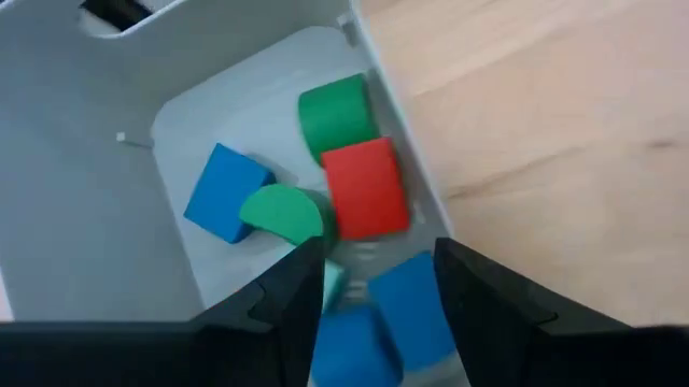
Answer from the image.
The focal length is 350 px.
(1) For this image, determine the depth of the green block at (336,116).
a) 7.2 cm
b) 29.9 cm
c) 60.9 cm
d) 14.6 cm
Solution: d
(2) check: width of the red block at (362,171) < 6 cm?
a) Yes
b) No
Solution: a
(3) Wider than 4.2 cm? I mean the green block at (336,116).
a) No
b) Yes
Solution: a
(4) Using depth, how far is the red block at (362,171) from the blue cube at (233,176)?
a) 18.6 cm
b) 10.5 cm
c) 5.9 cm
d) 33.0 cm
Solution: c
